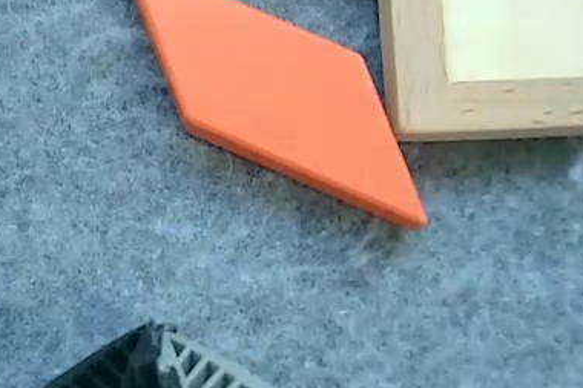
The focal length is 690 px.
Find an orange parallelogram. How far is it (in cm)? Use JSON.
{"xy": [275, 92], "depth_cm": 12.6}
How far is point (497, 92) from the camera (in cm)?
13.2
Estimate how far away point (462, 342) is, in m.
0.130
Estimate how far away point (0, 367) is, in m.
0.131
